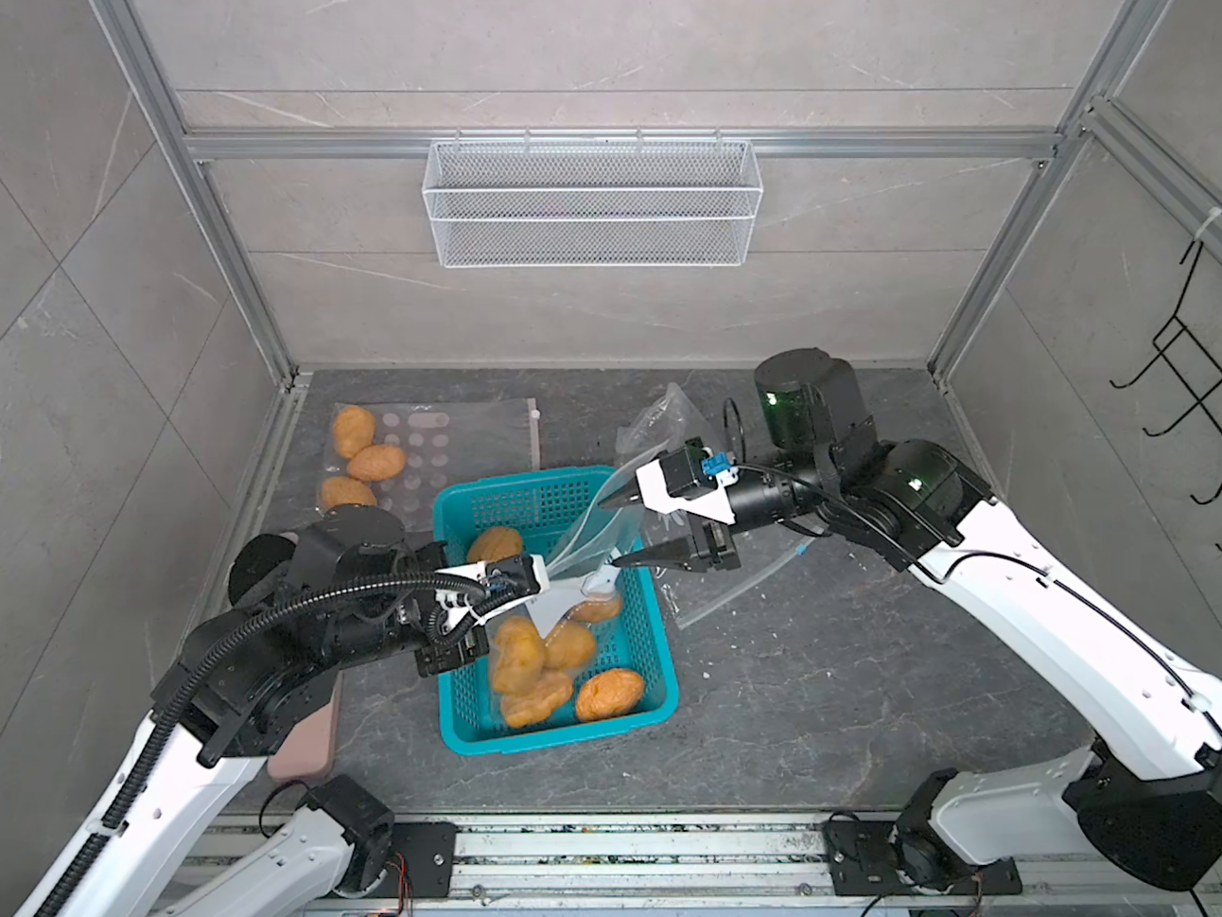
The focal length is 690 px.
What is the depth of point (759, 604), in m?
0.951
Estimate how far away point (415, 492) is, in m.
1.067
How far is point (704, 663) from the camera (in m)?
0.896
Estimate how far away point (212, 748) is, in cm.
40.3
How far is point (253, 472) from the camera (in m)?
1.150
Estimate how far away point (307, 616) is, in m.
0.460
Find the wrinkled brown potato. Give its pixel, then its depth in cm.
(355, 425), 108.5 cm
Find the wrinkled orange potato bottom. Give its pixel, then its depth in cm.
(611, 694), 80.9 cm
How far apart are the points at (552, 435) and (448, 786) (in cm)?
53.6
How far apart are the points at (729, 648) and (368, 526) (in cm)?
59.9
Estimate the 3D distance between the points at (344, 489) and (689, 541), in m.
0.636
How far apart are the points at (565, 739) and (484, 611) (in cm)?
34.3
